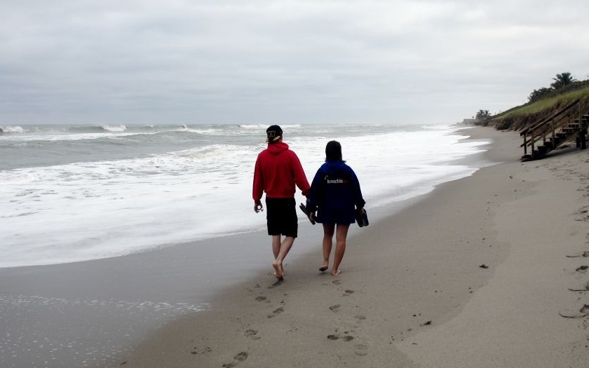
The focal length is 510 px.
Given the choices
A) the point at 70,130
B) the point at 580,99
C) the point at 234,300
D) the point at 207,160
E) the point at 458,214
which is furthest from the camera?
the point at 70,130

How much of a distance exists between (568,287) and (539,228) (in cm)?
275

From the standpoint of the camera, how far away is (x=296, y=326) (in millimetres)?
4487

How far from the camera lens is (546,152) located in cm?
1851

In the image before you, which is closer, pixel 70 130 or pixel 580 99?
pixel 580 99

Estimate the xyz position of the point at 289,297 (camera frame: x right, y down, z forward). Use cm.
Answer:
(-5, 118, 532)

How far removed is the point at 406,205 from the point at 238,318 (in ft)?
21.8

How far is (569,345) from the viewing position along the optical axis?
3.44 meters

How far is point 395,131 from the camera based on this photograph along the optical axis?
69.4 m

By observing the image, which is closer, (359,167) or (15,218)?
(15,218)

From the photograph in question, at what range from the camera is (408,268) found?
6014mm

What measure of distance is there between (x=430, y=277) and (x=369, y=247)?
1923 millimetres

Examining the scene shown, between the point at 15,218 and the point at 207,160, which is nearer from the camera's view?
the point at 15,218

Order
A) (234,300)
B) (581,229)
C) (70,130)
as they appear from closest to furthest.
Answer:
(234,300) → (581,229) → (70,130)

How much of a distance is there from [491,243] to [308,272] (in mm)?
2477

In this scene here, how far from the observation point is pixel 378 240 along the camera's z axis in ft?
25.5

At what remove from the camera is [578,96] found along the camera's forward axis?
23708mm

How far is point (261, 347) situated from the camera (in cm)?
410

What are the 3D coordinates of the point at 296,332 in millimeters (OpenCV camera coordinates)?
(22, 1264, 4358)

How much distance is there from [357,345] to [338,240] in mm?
2296

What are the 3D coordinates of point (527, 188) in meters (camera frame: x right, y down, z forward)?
(5.11, 0.11, 11.08)

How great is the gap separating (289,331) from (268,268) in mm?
2149

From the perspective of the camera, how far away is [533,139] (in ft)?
60.6
